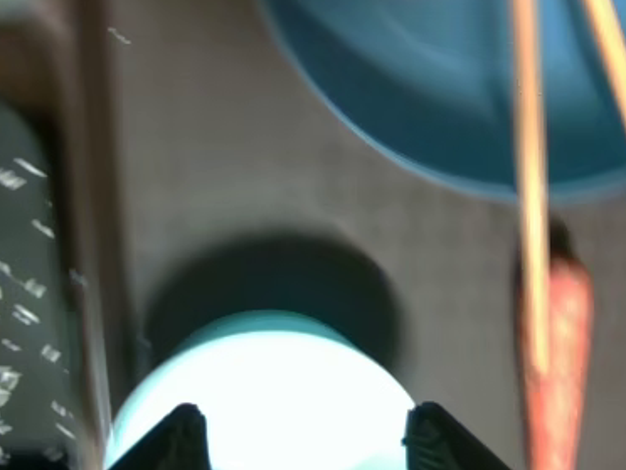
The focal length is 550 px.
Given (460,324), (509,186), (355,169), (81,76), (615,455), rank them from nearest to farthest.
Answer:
(509,186), (81,76), (355,169), (460,324), (615,455)

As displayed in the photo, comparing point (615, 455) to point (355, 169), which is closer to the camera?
point (355, 169)

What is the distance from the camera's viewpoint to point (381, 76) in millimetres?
203

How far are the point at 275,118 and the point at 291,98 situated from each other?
1.0 cm

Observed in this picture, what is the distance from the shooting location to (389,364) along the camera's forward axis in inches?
9.82

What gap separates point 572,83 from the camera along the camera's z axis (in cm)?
21.8

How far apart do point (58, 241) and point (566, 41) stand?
8.54 inches

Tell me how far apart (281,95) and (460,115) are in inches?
2.71

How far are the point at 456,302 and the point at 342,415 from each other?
0.238 ft

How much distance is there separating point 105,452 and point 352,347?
0.391ft

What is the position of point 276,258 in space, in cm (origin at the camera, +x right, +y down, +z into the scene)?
(-1.5, 1.0, 23.0)

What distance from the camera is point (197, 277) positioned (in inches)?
8.95

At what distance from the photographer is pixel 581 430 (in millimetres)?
273

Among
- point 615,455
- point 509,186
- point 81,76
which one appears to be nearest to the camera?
point 509,186

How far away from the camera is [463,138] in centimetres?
19.7

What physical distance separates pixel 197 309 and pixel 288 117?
8.9 centimetres

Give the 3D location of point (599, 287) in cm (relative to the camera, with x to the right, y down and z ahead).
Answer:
(13.1, 2.4, 25.2)

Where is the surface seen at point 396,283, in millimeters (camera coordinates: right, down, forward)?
(36, 21, 239)

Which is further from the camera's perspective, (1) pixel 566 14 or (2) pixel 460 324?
(2) pixel 460 324

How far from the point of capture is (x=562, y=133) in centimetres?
20.5

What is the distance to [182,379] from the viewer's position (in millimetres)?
192

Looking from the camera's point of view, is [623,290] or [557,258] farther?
[623,290]

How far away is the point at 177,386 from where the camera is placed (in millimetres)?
193
